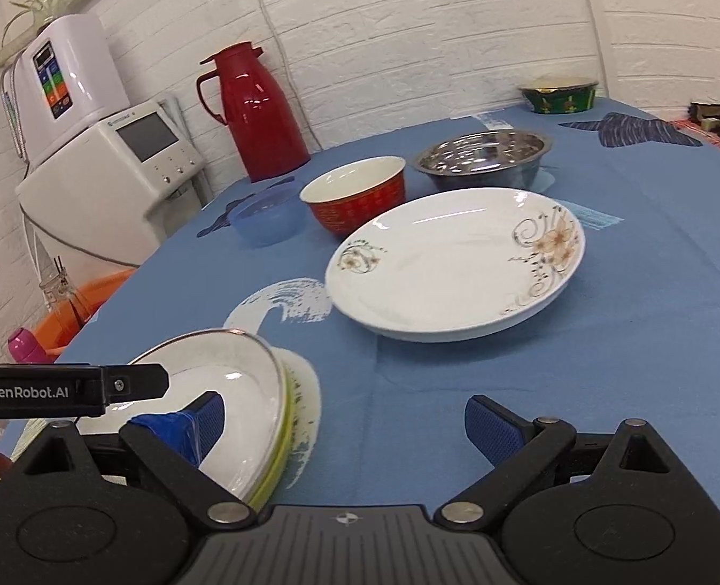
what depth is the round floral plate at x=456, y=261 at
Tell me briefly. The camera is 29.7 cm from the round floral plate at x=456, y=261.
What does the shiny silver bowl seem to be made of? Metal, likely stainless steel
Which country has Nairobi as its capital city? Nairobi is the capital of Kenya.
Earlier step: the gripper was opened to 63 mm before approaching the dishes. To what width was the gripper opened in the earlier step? 63 mm
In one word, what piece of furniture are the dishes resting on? Table
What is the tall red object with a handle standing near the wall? It is a red jug or thermos-style pitcher.
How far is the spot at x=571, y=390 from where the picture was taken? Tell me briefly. 17.4 cm, roughly.
